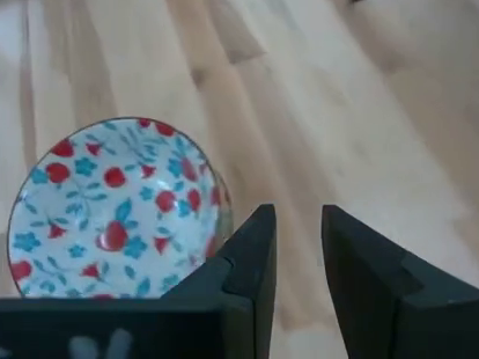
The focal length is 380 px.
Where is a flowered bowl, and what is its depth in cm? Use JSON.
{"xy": [120, 221], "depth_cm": 25.1}
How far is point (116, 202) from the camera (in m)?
0.253
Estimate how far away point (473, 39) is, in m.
0.372
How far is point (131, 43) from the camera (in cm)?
44.2
